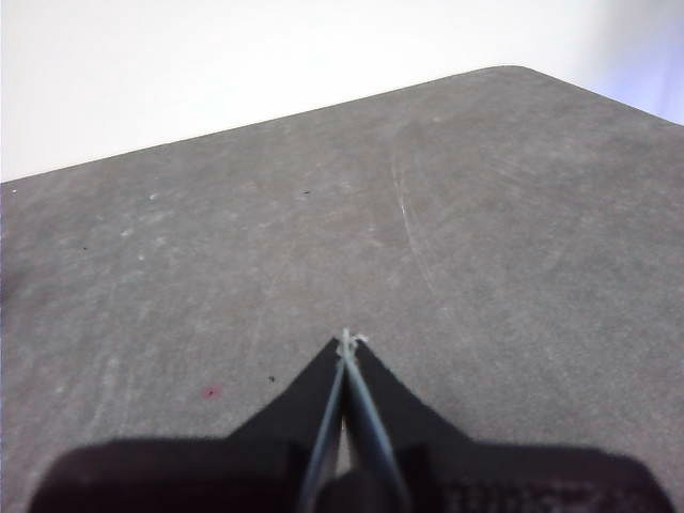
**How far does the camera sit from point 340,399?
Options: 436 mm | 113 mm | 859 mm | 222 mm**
113 mm

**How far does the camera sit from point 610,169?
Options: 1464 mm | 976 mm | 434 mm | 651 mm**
434 mm

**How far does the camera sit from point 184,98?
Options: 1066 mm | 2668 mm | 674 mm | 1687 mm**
674 mm

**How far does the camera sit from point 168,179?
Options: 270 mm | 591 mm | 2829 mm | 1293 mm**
591 mm

